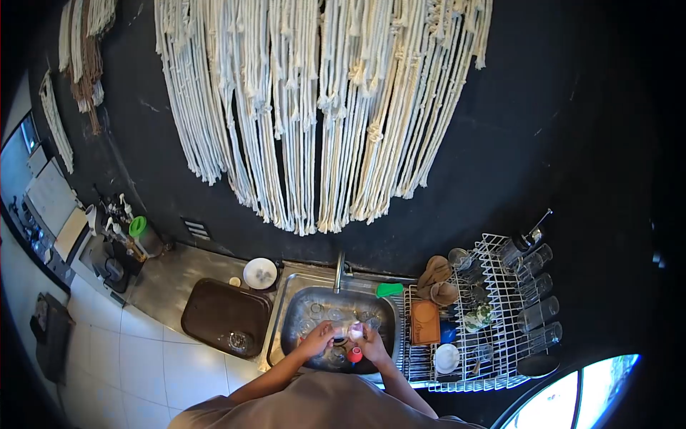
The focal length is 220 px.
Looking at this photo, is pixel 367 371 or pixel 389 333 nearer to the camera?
pixel 367 371

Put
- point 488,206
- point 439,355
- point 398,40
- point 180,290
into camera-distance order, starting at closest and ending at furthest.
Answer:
1. point 398,40
2. point 488,206
3. point 439,355
4. point 180,290

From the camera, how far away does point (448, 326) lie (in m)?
0.75

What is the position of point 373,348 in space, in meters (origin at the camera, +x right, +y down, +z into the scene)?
(0.109, 0.367, 0.493)

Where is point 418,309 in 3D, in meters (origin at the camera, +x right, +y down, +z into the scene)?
(0.358, 0.409, 0.788)

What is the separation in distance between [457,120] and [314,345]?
0.66 metres

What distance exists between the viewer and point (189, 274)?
2.902 feet

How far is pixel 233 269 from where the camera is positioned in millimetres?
919

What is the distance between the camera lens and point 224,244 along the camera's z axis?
2.907 ft

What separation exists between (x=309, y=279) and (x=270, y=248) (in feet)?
0.70

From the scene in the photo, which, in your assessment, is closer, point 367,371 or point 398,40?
point 398,40

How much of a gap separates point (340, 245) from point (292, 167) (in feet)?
1.29

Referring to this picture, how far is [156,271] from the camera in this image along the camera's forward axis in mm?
860

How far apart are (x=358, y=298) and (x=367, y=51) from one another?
97.3 cm

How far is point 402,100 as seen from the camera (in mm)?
317

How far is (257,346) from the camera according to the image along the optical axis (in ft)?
2.31

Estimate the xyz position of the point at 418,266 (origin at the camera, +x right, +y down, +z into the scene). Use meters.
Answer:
(0.351, 0.228, 0.818)

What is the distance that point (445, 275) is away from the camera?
72.7 centimetres

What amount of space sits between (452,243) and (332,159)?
0.51m

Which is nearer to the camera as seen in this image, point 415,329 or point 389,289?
point 415,329

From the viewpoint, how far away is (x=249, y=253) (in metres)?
0.92

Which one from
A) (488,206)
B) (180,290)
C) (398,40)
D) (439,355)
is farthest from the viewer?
(180,290)

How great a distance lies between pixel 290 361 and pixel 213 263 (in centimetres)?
69.8
